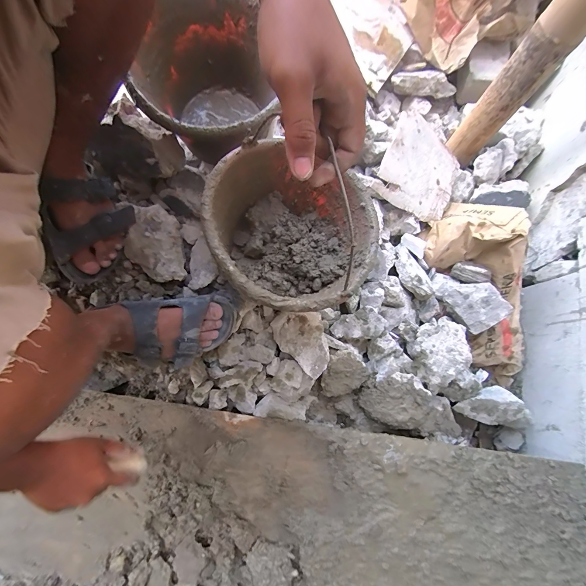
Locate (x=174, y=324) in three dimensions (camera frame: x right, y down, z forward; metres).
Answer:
(-0.187, 0.049, 0.455)

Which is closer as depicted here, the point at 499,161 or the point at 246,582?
the point at 246,582

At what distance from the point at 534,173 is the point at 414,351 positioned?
734 mm

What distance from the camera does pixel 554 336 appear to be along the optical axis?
2.425 feet

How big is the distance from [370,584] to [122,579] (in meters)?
0.427

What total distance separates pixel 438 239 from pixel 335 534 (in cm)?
66.8

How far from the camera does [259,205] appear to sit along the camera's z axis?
19.18 inches

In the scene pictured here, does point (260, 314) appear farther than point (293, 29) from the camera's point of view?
Yes

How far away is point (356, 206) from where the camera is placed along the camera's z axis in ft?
1.427

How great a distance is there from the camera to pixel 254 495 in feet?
1.700

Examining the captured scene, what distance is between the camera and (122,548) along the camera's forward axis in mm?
505

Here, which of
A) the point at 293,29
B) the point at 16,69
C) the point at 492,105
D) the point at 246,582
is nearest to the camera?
the point at 293,29

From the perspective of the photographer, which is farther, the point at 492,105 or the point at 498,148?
the point at 498,148

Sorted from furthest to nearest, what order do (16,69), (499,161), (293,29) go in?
(499,161), (16,69), (293,29)

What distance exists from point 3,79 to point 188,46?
0.326 m

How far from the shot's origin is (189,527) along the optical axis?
0.494 meters

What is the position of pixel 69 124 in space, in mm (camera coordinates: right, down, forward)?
(-290, -218, 375)

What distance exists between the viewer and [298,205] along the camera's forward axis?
0.512m

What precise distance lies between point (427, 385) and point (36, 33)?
0.768 m

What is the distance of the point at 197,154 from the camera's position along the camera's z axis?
20.75 inches

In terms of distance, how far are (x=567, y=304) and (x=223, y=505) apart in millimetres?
909

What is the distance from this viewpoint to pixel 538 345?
78.0cm

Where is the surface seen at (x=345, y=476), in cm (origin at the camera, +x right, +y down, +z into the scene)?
(9.4, 32.9, 51.9)
